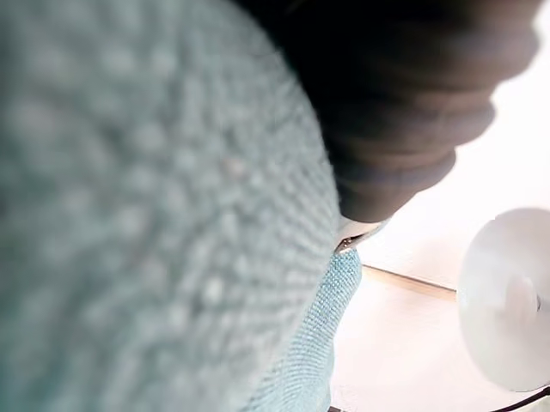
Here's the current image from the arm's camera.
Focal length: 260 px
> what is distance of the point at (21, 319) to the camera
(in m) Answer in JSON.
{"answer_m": 0.042}
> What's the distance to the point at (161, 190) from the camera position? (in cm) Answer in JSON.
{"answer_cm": 3.8}
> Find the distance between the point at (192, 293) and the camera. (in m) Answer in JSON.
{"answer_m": 0.060}
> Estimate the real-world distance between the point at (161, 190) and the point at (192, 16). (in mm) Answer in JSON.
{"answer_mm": 25}
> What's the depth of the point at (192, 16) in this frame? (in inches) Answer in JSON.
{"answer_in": 1.5}
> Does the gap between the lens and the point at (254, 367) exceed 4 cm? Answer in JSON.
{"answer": true}
